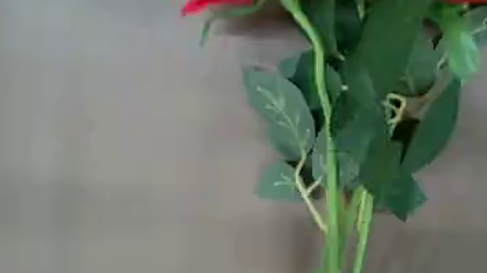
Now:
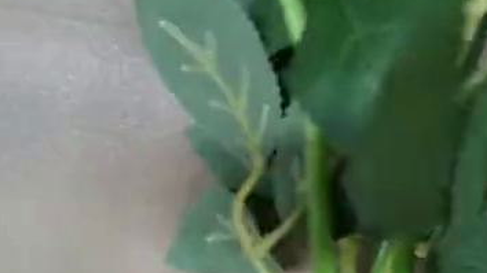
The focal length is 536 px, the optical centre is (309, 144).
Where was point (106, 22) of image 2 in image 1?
[229, 88]
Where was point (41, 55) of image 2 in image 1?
[199, 104]
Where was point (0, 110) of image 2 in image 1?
[180, 131]
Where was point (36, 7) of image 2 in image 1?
[195, 81]
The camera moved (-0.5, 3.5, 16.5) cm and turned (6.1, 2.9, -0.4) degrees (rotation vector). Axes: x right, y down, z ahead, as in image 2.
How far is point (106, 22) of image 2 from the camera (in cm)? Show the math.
Match in image 1: (229, 88)
Lens distortion: small
Without the rotation = (229, 88) rotated by (-6.1, -2.9, 0.4) degrees = (202, 144)
Shift in y = 144 − 22 = 122 px
Pixels from centre = 144 − 144 = 0 px
Depth = (focal length × move down − pixels from centre × move ahead) ÷ shift = (536 × 3.5 − 0 × 16.5) ÷ 122 = (1876 − 0) ÷ 122 = 1876 ÷ 122 = 15.4 cm
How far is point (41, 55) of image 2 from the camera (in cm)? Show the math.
Match in image 1: (199, 104)
Lens distortion: small
Without the rotation = (199, 104) rotated by (-6.1, -2.9, 0.4) degrees = (171, 160)
Shift in x = 171 − 41 = 130 px
Pixels from centre = 171 − 309 = -138 px
Depth = (focal length × move right − pixels from centre × move ahead) ÷ shift = (536 × (-0.5) − (-138) × 16.5) ÷ 130 = (-268 − (-2277)) ÷ 130 = 2009 ÷ 130 = 15.5 cm
